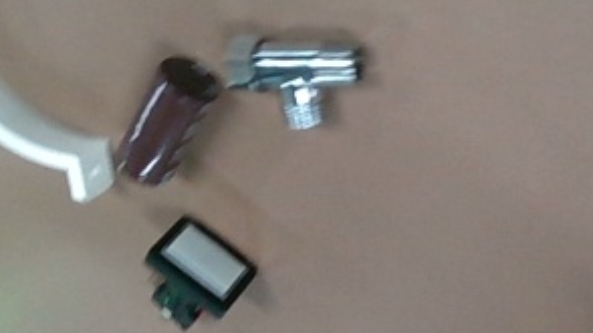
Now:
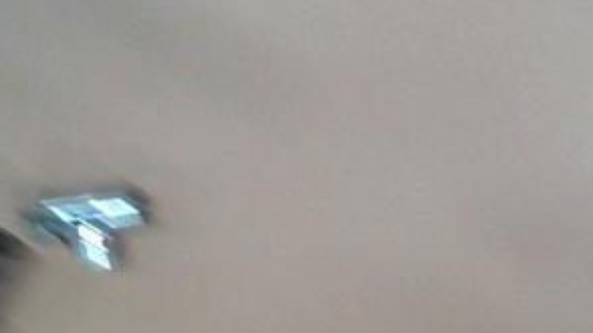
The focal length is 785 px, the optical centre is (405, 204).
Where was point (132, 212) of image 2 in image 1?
[344, 64]
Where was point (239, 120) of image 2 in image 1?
out of view
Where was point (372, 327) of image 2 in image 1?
out of view
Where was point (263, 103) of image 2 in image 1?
out of view
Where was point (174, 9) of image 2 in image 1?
out of view
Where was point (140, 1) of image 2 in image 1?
out of view
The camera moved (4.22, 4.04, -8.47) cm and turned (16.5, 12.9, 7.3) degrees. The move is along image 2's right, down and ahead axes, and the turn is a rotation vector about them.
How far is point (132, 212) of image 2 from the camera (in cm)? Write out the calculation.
Same point in image 1: (344, 64)
Lens distortion: small
With the camera's turn undone = (344, 64) rotated by (-16.5, -12.9, -7.3) degrees = (157, 312)
Disparity in y = 312 - 212 = 100 px
Pixels from centre = 312 - 204 = 108 px
Depth = (focal length * move down - pixels from centre * move ahead) / disparity = (785 * 4.04 - 108 * (-8.47)) / 100 = (3171.4 - (-914.76)) / 100 = 4086.16 / 100 = 40.9 cm
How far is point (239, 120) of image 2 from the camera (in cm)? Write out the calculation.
Same point in image 1: out of view, so can't triangulate
Depth: about 40.3 cm
